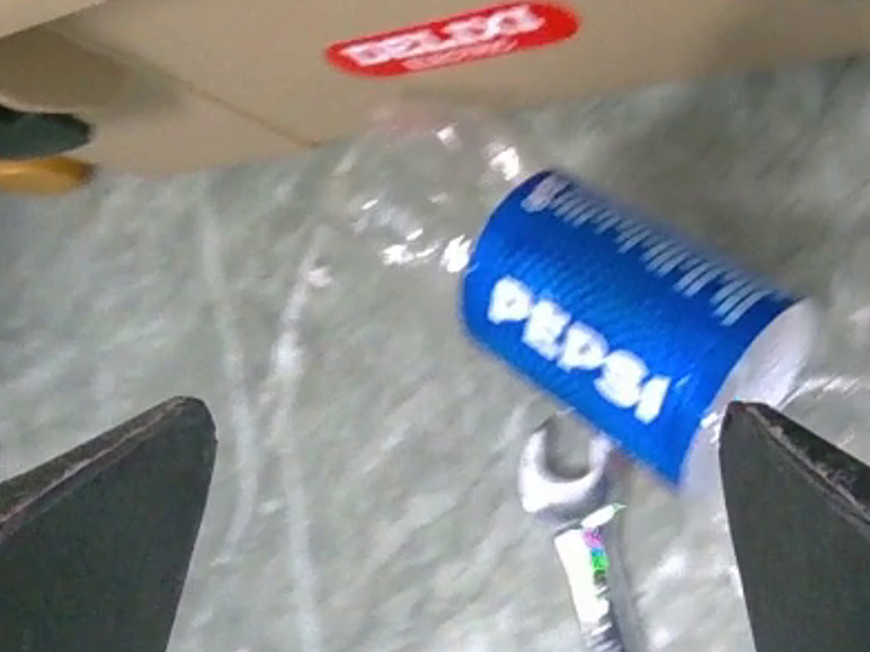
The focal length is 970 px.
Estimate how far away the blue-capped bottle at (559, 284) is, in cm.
25.6
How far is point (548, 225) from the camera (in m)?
0.25
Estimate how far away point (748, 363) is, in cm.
22.5
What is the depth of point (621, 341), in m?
0.23
